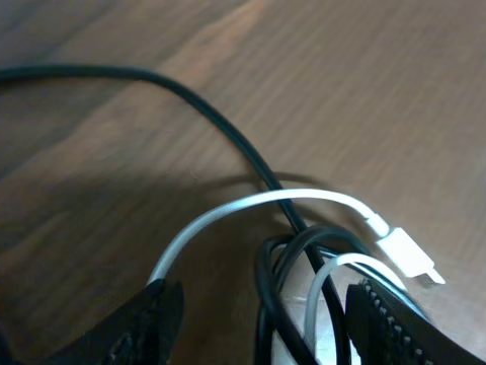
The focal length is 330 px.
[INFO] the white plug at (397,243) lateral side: right
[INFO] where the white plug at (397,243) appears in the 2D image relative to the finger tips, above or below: above
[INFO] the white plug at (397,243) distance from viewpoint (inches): 5
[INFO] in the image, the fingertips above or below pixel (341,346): above
